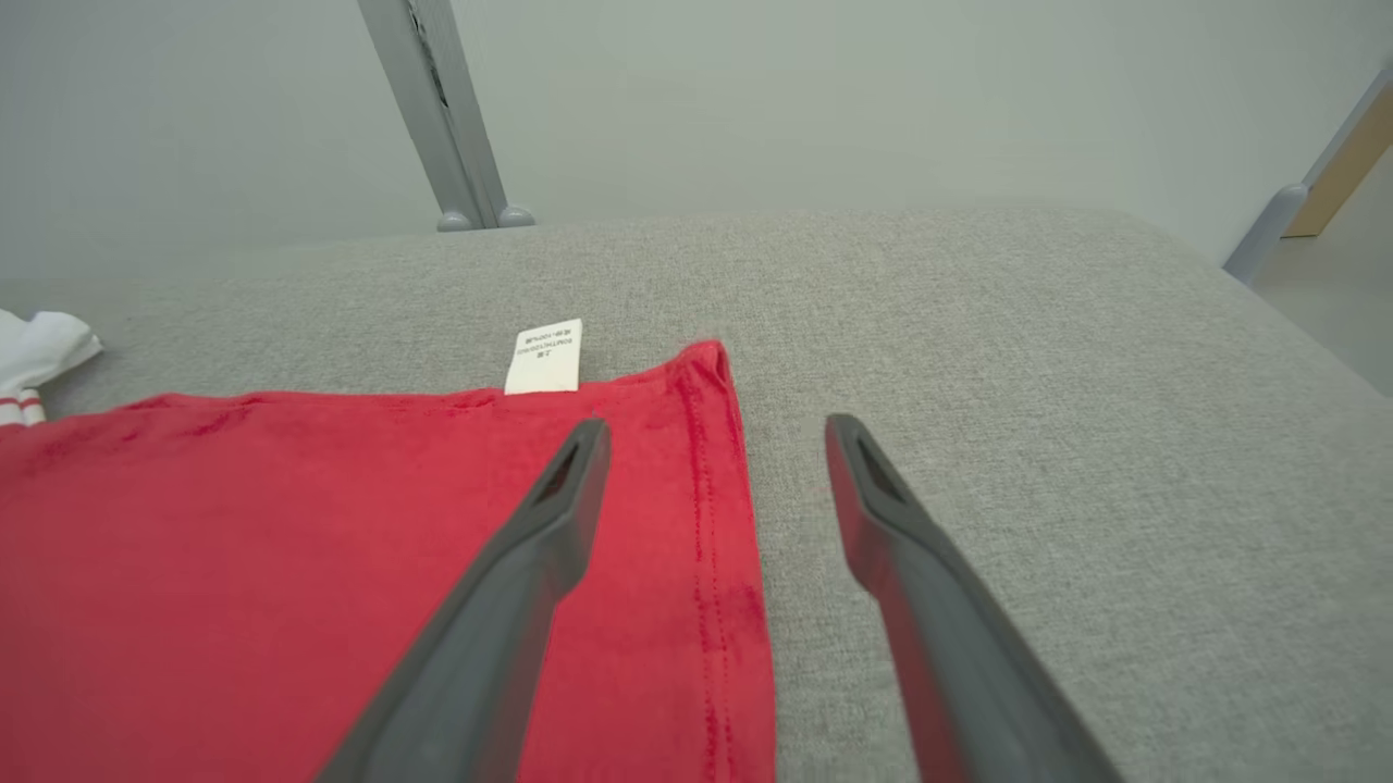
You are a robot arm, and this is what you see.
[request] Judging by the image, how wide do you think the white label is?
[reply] approximately 1.0 inches
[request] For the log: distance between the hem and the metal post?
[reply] approximately 21.6 inches
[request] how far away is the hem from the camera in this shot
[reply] approximately 6.0 inches
